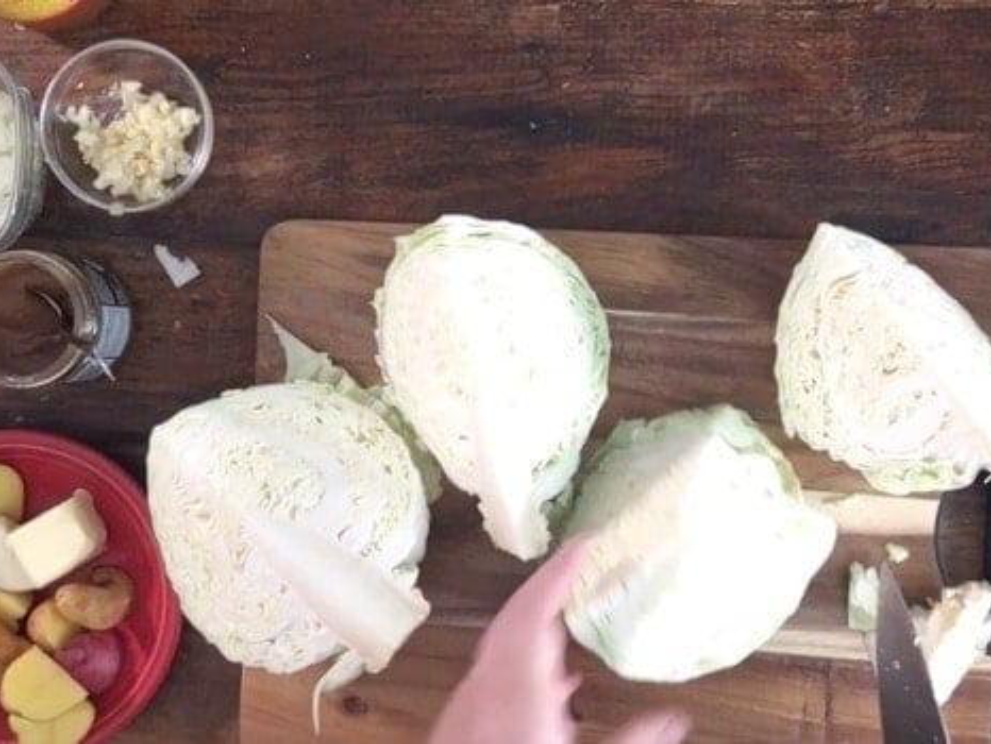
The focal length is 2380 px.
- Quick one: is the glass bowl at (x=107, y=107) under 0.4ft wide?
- yes
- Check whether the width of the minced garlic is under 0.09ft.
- no
